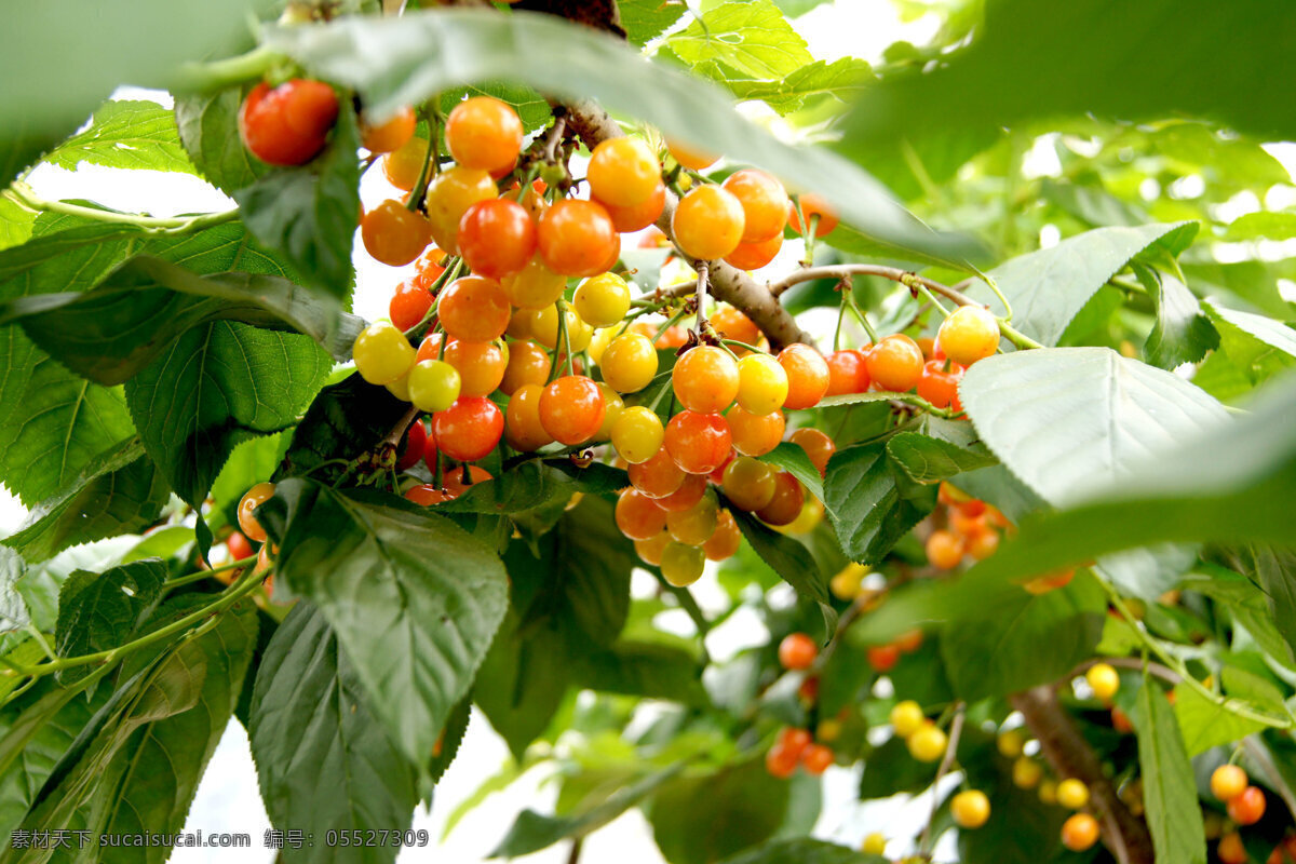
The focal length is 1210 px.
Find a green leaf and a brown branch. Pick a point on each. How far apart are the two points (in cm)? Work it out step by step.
Green leaf: pixel (597, 77), depth ≈ 17.5 cm
Brown branch: pixel (719, 271), depth ≈ 32.4 cm
Gap across the image ≈ 2.8 cm
Depth gap = 32.4 - 17.5 = 14.9 cm
Total distance = sqrt(gap across the image^2 + depth gap^2) = sqrt(2.8^2 + 14.9^2) = 15.2 cm
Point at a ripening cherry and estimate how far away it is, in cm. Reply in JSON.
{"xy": [287, 121], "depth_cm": 22.5}
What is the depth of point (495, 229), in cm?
24.5
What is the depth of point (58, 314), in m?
0.242
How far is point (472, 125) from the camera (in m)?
0.244
